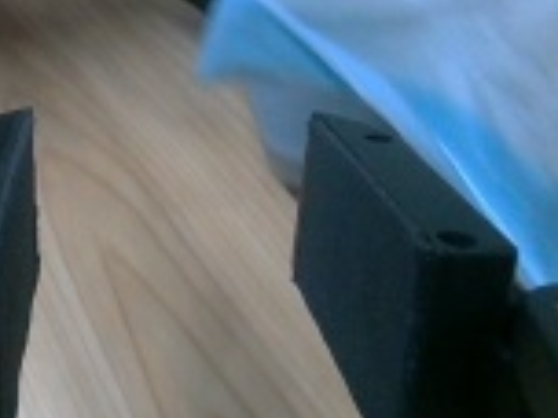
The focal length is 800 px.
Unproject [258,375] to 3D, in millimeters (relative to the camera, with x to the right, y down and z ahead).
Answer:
(-5, 36, 182)

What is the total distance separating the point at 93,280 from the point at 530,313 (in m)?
0.135

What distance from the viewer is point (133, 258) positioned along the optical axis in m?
0.198

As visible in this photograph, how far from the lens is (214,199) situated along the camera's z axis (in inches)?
8.21

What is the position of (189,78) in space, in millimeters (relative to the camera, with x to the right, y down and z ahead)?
(-27, -38, 233)

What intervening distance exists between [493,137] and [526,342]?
5.8 cm

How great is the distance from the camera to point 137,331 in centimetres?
18.7

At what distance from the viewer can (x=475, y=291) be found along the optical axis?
81 mm

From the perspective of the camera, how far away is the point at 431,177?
0.092 metres

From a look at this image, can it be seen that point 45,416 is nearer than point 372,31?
No

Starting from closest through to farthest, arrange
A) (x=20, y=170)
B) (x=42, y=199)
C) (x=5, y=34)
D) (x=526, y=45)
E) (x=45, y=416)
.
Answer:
(x=20, y=170) → (x=526, y=45) → (x=45, y=416) → (x=42, y=199) → (x=5, y=34)

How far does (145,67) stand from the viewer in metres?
0.236

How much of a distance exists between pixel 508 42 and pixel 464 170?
0.021 metres

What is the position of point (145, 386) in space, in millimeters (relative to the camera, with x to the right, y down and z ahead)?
(-30, 40, 180)

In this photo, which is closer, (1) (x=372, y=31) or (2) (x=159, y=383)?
(1) (x=372, y=31)

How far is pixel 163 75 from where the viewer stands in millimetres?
234

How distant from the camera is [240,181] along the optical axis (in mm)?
212

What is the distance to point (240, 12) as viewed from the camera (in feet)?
0.421

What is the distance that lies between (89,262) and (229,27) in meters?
0.089

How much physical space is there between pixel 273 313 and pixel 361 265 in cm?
10.1

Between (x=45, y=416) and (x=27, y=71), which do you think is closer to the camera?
(x=45, y=416)

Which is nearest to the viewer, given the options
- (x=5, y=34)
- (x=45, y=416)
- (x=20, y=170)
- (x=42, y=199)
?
(x=20, y=170)
